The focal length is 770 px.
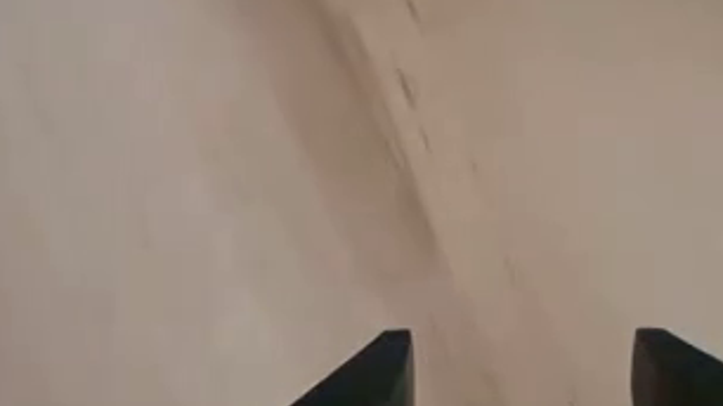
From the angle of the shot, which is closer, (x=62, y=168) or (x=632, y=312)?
(x=632, y=312)

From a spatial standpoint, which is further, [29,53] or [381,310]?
[29,53]

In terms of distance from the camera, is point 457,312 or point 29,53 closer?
point 457,312

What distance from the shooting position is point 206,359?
18.8 cm

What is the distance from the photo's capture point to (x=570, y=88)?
195mm

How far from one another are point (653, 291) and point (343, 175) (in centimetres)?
8.2

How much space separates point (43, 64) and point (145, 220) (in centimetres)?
5.1

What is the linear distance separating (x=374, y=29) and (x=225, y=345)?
89 millimetres

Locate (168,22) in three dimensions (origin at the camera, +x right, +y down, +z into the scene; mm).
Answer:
(-49, -47, 209)

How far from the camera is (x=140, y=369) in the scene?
189 millimetres

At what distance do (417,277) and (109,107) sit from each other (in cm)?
9.0

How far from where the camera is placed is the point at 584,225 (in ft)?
0.611

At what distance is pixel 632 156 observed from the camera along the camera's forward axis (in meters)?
0.189

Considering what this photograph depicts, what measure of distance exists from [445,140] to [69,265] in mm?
97

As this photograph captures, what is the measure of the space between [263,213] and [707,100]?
118mm

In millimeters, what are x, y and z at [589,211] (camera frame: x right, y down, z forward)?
(57, 2, 187)

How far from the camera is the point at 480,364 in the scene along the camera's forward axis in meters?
0.181

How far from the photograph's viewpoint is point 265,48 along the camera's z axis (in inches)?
8.07

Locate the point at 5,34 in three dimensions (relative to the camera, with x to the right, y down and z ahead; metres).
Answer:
(-0.091, -0.044, 0.213)

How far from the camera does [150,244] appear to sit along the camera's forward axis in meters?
0.196

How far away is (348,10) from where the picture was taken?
20.6 cm
